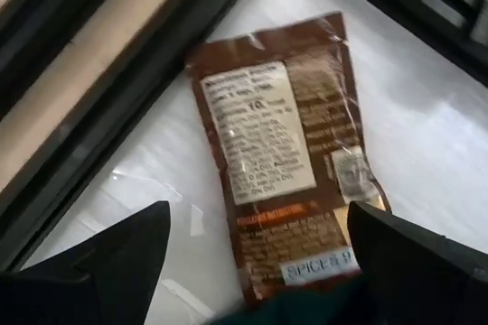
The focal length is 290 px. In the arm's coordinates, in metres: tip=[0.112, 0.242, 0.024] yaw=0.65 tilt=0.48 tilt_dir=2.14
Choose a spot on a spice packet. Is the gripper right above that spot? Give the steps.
Spice packet: at (283, 162)
Going straight down, the gripper lands at: (255, 214)
Offset right in the picture ≈ 0.013 m
Offset up in the picture ≈ 0.024 m
Picture right, in the arm's axes = (cos(yaw), sin(yaw)) = (cos(0.65), sin(0.65)) = (0.796, 0.605)
Picture up, in the arm's axes = (-sin(yaw), cos(yaw)) = (-0.605, 0.796)
Move = offset right · picture right + offset up · picture up = 0.013 · (0.796, 0.605) + 0.024 · (-0.605, 0.796) = (-0.004, 0.027) m
Goal = tip + move = (0.112, 0.242) + (-0.004, 0.027) = (0.108, 0.269) m
Length of the move = √((-0.004)² + 0.027²) = 0.027 m
Lined up (within 0.02 m)? 0.027 ≥ 0.02, so no
